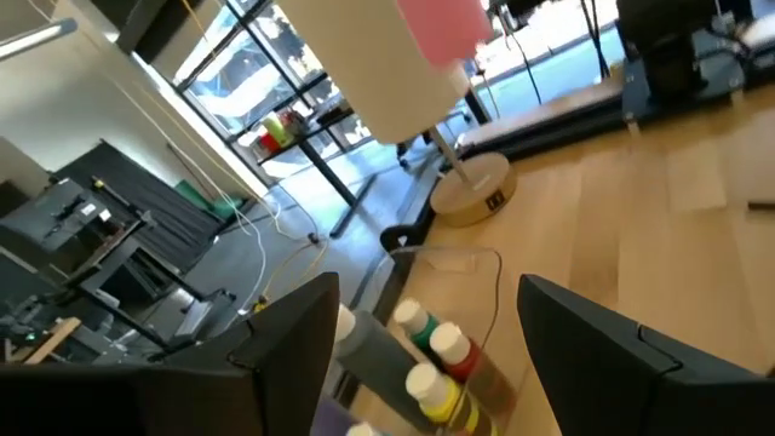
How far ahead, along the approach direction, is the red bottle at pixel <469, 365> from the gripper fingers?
6.5 inches.
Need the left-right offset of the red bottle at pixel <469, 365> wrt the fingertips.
Right 2.1 inches.
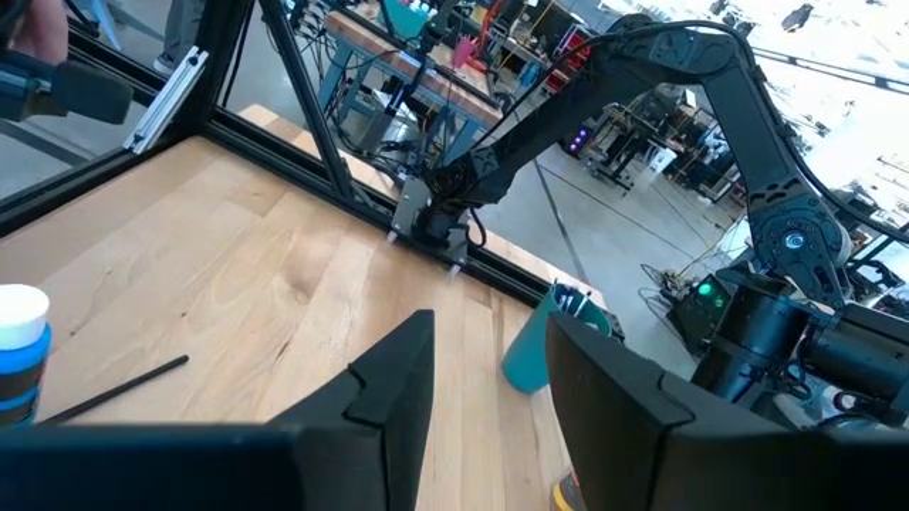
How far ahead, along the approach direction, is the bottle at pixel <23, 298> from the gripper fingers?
4.5 inches.
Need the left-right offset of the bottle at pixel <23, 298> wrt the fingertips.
Left 9.1 inches.
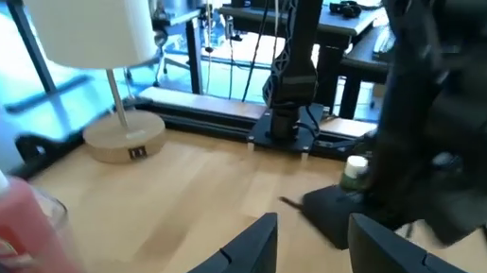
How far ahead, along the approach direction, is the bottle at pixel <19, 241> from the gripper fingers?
5.6 inches.
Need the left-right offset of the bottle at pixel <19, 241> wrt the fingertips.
Left 10.0 inches.
